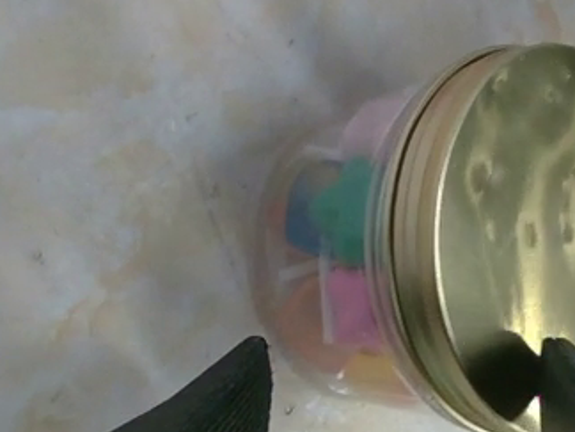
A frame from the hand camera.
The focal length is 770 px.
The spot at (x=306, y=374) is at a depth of 7.7 inches.
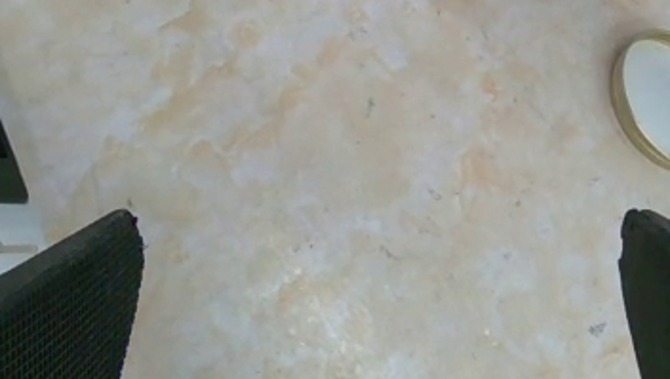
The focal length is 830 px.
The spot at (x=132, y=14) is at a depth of 14.0 inches.
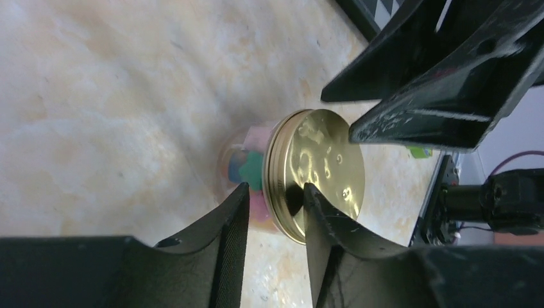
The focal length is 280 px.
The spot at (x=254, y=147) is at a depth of 6.5 inches.
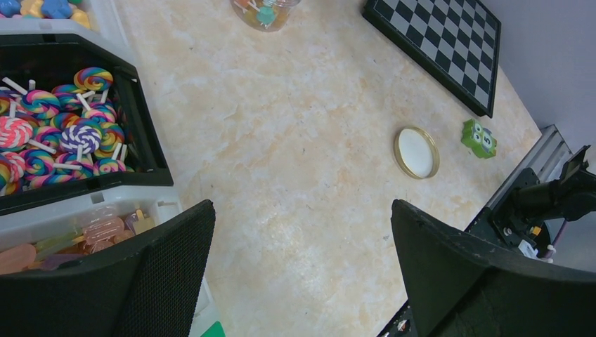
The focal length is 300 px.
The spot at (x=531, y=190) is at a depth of 20.3 inches.
